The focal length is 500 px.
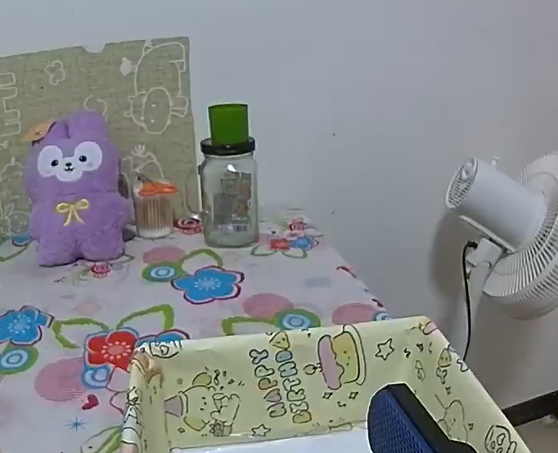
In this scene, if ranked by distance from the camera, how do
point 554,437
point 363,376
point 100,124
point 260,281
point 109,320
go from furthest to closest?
1. point 554,437
2. point 100,124
3. point 260,281
4. point 109,320
5. point 363,376

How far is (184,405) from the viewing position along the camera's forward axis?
0.305 m

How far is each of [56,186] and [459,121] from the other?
0.689m

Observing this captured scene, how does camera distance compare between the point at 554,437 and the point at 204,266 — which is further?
the point at 554,437

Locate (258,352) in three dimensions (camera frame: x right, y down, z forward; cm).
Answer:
(-1.2, 7.7, 30.4)

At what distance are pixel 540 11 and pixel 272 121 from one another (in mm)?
605

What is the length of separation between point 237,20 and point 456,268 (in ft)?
2.053

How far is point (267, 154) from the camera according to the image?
31.38 inches

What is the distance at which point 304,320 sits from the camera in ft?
1.664

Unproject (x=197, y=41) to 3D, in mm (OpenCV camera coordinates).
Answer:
(-112, -277, 710)

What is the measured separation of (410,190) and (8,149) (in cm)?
67.9

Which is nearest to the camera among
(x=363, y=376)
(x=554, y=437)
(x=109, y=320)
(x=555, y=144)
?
(x=363, y=376)

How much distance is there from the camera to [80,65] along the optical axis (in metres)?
0.674

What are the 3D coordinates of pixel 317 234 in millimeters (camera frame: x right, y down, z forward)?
(56, 11, 726)

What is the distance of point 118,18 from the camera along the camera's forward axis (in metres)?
0.666

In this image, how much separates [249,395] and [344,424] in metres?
0.077

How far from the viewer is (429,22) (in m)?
0.794

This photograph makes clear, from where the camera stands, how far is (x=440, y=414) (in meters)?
0.285

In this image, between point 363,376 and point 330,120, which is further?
point 330,120

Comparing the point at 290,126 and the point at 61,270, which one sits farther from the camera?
the point at 290,126

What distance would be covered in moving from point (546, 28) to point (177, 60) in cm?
73.0

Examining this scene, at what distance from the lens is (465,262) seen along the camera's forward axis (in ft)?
2.585

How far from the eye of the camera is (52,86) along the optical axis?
0.672 meters
